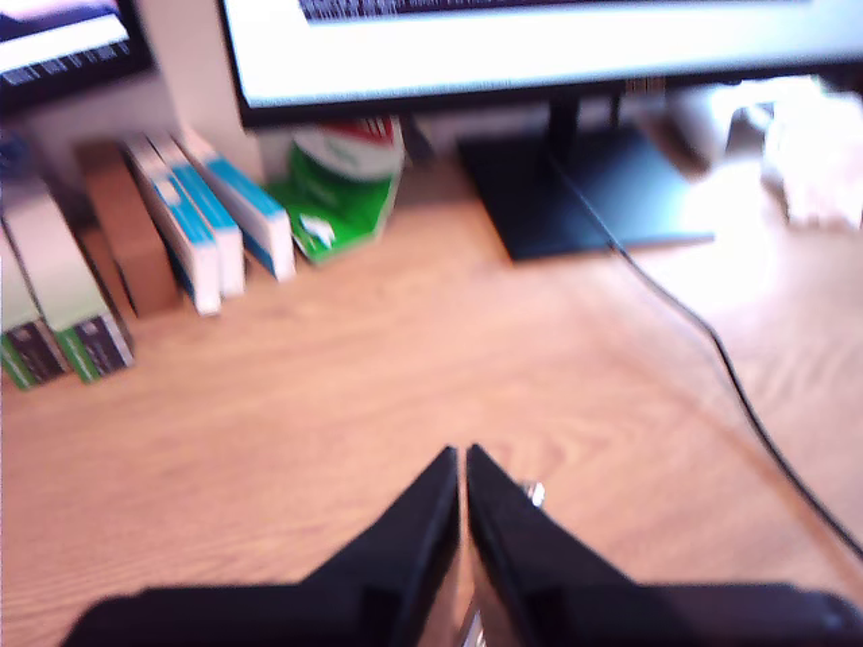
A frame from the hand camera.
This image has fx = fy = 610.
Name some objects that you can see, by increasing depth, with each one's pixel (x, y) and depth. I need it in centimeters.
1. black computer monitor: [50, 50], 35.4 cm
2. white and green box: [31, 355], 35.8 cm
3. black computer monitor: [301, 59], 36.6 cm
4. white and green box: [64, 287], 36.7 cm
5. brown box: [135, 244], 39.1 cm
6. white and green box: [193, 251], 39.6 cm
7. white and green box: [225, 232], 40.8 cm
8. white and green box: [264, 224], 42.4 cm
9. green and white package: [339, 192], 50.7 cm

